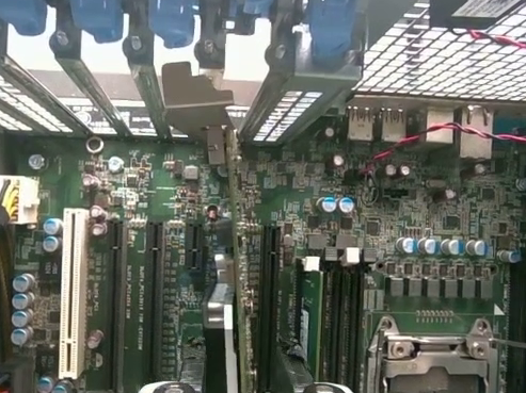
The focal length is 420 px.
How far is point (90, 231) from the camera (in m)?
0.221
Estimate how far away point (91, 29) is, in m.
0.109
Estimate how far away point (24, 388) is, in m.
0.207
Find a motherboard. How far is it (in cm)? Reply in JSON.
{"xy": [369, 273], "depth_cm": 23.2}
